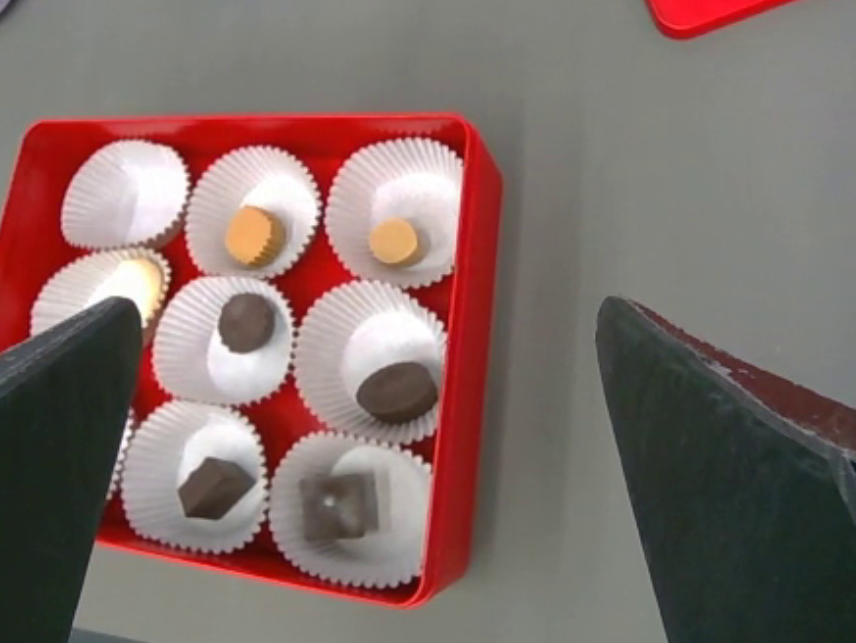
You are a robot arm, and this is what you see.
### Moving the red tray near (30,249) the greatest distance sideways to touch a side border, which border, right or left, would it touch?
right

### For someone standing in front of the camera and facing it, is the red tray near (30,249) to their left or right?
right

